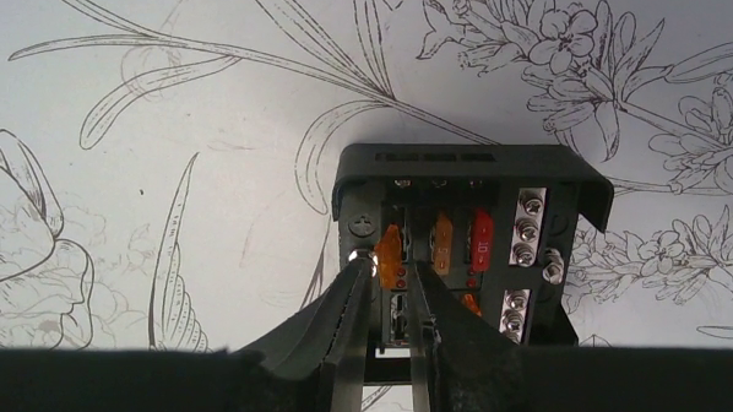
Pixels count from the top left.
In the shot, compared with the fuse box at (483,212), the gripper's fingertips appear lower.
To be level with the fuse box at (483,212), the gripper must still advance 0.7 inches.
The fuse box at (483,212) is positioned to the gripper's right.
